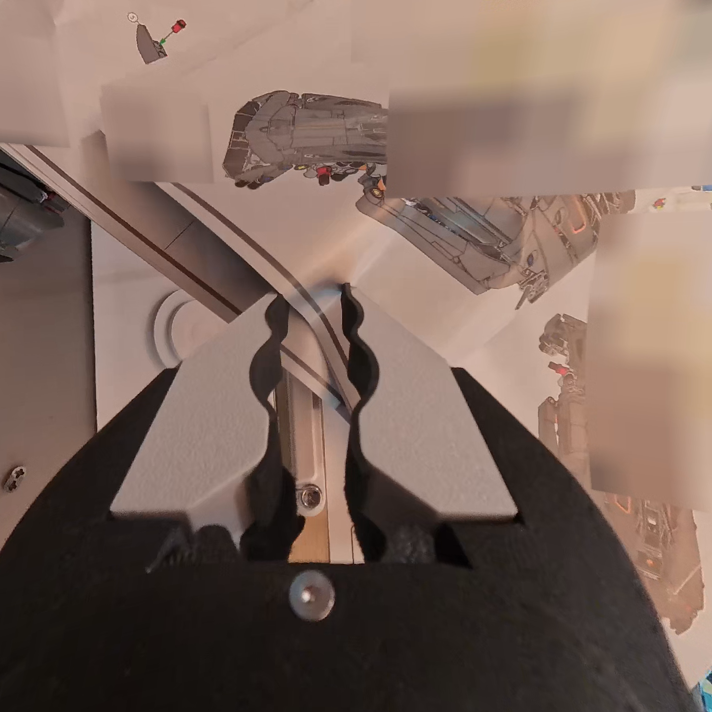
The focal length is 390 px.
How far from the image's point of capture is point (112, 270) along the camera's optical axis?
0.27m

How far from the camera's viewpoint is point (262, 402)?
86 millimetres

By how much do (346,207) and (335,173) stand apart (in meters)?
0.01

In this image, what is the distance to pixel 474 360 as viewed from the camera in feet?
0.59

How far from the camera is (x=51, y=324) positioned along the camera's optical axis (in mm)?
243

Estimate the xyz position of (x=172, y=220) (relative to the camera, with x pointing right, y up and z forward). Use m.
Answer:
(-0.071, 0.052, 0.139)

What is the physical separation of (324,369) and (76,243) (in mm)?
234

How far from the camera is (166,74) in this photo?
0.16 meters

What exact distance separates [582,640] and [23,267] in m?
0.32

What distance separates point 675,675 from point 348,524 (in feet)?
0.49

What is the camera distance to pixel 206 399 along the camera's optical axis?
8.2 cm

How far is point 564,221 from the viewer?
17.5 centimetres

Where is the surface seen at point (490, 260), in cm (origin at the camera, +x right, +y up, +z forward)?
(5.3, 3.9, 16.0)

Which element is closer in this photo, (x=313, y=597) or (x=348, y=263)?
(x=313, y=597)

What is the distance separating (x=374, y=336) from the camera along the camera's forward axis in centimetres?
10.6

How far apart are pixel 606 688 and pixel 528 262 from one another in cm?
15.0

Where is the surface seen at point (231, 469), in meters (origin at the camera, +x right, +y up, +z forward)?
(-0.023, -0.020, 0.069)

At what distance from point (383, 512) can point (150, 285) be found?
0.29 m

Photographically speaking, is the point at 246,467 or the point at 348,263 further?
the point at 348,263

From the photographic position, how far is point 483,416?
8.6 cm
